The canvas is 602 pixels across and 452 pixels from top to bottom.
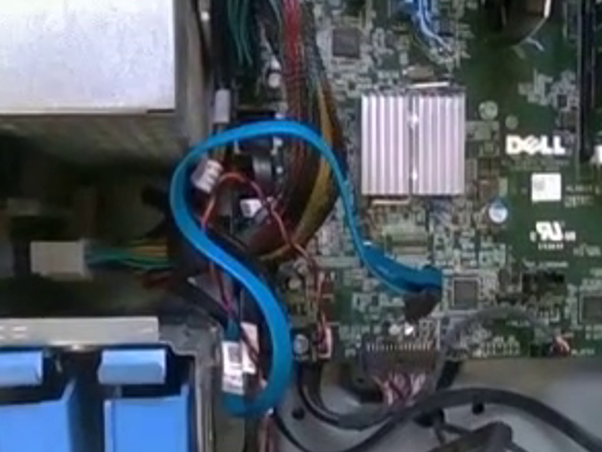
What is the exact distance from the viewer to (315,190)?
0.28 metres

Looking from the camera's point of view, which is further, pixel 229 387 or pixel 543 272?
pixel 543 272

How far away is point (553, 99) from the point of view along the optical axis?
0.36 metres

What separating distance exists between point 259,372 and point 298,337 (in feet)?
0.18

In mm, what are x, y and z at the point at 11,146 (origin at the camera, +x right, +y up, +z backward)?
(-83, 22, -238)

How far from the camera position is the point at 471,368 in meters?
0.36

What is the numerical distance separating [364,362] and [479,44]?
14.3 centimetres

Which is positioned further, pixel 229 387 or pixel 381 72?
pixel 381 72

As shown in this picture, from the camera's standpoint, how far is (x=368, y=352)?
0.34m

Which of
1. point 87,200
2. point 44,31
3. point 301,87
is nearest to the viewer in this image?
point 44,31

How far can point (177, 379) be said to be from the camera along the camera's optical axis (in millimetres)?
210

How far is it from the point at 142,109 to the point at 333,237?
16.0 centimetres

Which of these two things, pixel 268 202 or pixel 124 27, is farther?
pixel 268 202

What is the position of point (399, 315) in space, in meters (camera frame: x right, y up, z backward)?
(0.042, -0.039, -0.348)

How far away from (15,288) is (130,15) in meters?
0.09

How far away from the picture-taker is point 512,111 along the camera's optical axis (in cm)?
35.5

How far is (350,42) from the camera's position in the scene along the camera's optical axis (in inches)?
13.69

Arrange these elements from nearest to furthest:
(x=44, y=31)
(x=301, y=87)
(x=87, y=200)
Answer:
(x=44, y=31) < (x=301, y=87) < (x=87, y=200)

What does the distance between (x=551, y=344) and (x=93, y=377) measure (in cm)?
21.2

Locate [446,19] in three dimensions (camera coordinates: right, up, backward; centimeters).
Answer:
(6.1, 8.5, -35.2)

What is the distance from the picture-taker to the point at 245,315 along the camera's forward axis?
29.7cm

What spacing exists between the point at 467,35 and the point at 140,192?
0.498 feet

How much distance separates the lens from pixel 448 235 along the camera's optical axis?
351 millimetres
